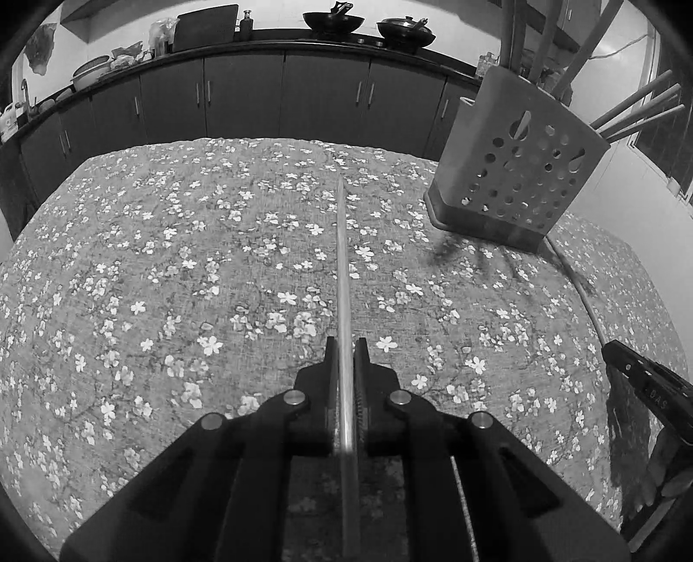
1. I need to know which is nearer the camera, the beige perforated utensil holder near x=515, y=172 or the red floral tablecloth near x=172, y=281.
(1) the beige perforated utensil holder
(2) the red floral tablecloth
2
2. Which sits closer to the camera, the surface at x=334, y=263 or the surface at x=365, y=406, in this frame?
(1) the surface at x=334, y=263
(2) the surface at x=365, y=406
2
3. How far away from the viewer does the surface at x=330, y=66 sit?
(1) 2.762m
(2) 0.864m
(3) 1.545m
2
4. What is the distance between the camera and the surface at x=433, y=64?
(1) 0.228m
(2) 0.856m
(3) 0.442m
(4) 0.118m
2
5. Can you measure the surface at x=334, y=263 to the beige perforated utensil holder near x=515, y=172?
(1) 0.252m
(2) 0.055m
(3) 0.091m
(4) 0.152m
4
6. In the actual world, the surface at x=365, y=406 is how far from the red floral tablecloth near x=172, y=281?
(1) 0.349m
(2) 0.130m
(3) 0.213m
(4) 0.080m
2
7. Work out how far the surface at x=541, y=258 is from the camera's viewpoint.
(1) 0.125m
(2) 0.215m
2
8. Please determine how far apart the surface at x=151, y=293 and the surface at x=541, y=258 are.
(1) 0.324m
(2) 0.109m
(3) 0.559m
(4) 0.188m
1
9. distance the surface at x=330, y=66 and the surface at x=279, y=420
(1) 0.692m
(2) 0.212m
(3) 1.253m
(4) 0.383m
3
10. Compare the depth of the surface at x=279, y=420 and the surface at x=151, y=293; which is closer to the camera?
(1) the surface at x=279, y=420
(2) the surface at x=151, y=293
1
